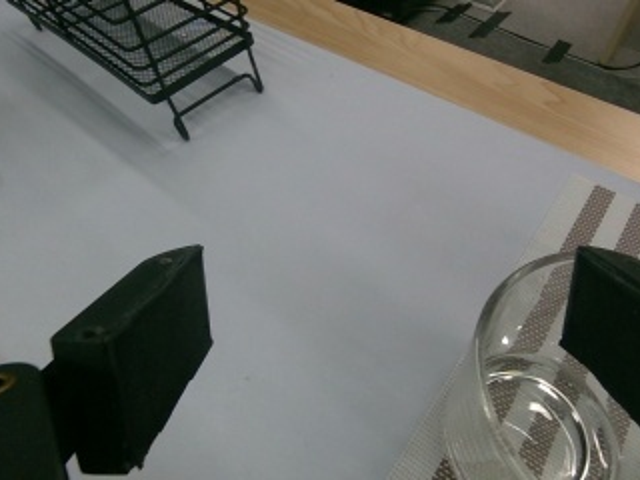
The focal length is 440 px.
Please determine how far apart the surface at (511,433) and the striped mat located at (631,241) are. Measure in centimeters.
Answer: 12.0 centimeters.
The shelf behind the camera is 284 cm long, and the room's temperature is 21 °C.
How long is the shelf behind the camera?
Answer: 284 cm
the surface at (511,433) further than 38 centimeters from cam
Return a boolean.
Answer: False
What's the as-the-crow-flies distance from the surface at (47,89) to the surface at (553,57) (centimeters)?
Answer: 136.7 centimeters.
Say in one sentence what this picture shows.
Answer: A robot gripper's two dark fingers are over a table, with one of them by a clear glass on a striped mat and a black wire rack farther back.
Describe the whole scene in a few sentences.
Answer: The view looks down on a table with a pale grey-white surface and a light wood edge. A black wire rack stands at the upper left, and a clear glass container sits on a brown and off-white striped mat at the lower right. Two dark gripper fingers come in from the sides, and the floor beyond the table has dark strips and a cable on it.
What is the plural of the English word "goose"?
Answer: Geese
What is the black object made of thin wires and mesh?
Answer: A wire rack
